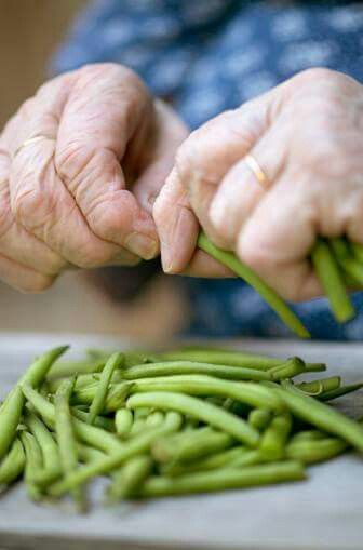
As seen in the photo, which lies farther from the camera: the gold ring at pixel (31, 142) or the green bean at pixel (223, 480)?
The gold ring, I'd say.
Distance of the surface at (359, 455) from the lens?
Roughly 0.548 m from the viewpoint.
How far from the camera would you say the surface at (263, 237) is?
Estimated at 0.517 m.
How far back from the lens is the surface at (310, 286)?
The camera is 0.541 m from the surface at (310, 286).
What's the as-the-crow-flies distance from the green bean at pixel (223, 480) to the surface at (258, 231)?
~0.095 m
From the camera, how far is the surface at (258, 231)?
Around 0.517 m.
